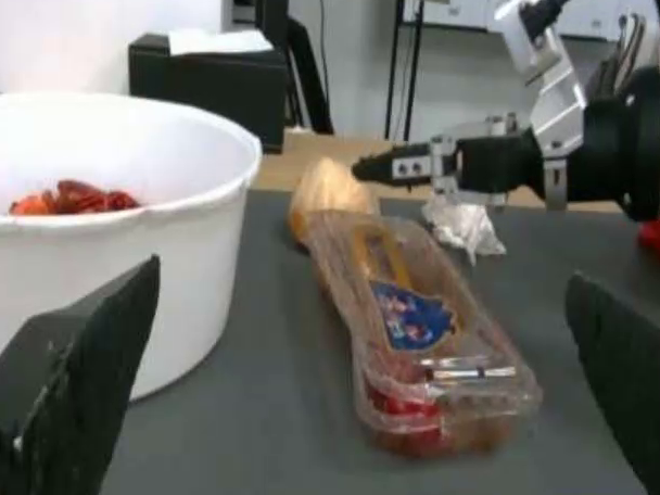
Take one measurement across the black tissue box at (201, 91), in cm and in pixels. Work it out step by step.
Actual span ~ 19.5 cm
Edges: (129, 82), (284, 102)
Span in the image = sqrt((284 - 129)**2 + (102 - 82)**2) = 156 px
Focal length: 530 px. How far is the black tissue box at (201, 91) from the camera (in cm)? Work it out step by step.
Distance = focal length * actual span / span in the image = 530 * 19.5 / 156 = 66.2 cm
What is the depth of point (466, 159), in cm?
34.9
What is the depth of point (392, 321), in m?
0.313
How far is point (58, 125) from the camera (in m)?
0.397
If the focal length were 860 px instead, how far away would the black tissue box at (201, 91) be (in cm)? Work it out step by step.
Distance = focal length * actual span / span in the image = 860 * 19.5 / 156 = 107.5 cm
